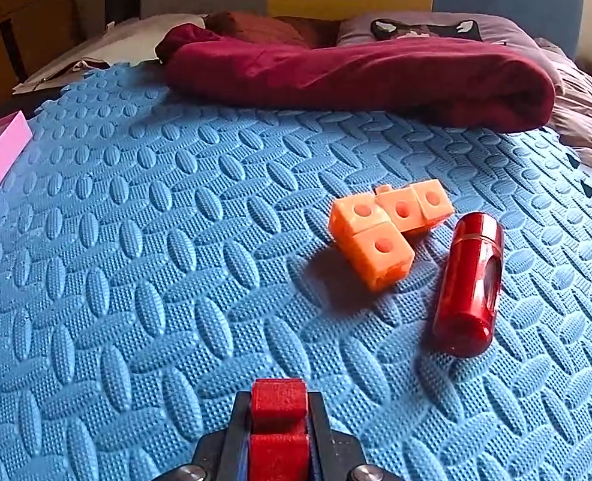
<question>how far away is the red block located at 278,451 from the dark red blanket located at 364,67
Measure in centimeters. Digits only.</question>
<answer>25.7</answer>
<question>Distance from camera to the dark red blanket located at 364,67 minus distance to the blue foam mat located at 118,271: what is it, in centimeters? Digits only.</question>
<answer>8.7</answer>
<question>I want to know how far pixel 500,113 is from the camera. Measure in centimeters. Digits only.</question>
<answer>24.9</answer>
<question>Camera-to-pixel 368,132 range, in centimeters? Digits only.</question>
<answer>25.9</answer>
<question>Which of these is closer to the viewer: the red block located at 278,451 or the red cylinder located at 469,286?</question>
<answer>red block</answer>
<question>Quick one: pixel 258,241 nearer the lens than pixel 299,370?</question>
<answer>no</answer>
